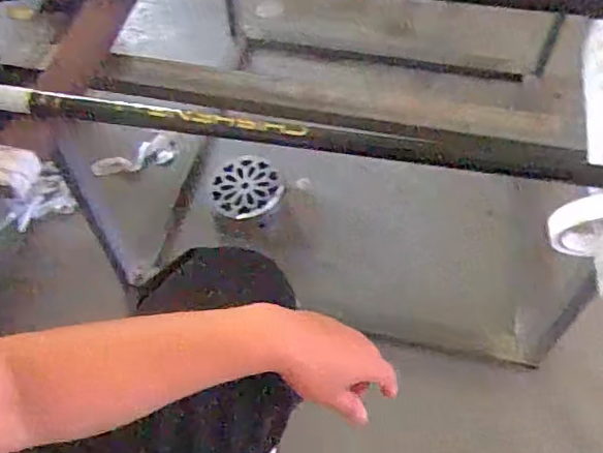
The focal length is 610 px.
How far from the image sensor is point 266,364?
0.47 m

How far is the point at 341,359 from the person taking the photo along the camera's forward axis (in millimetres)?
493

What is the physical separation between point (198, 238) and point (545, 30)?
0.84 metres

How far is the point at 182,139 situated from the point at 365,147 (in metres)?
0.71

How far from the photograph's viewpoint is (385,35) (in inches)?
55.23

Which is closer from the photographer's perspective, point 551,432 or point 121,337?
point 121,337

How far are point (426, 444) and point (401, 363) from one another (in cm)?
13.0

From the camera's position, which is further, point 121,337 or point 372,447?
point 372,447

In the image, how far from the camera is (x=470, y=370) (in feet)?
3.09

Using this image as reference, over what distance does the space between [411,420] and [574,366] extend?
263 millimetres

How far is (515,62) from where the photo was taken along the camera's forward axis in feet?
4.34

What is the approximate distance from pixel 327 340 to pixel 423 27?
1.07m

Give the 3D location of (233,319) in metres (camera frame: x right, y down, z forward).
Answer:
(-0.052, 0.071, 0.470)

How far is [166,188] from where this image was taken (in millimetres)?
1184

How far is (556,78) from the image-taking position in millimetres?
1250

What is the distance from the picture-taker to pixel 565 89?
49.07 inches

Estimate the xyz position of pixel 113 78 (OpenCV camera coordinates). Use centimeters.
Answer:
(-19.5, -15.3, 62.9)

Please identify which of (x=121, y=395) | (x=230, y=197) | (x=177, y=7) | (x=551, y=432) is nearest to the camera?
(x=121, y=395)

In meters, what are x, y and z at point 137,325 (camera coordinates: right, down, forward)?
(-0.124, 0.075, 0.462)

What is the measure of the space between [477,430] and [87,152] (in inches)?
33.65

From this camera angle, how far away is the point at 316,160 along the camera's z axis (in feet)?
3.65

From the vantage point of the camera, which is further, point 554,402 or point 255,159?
point 255,159

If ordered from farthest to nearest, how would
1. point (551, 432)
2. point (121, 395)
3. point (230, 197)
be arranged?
point (230, 197) > point (551, 432) > point (121, 395)
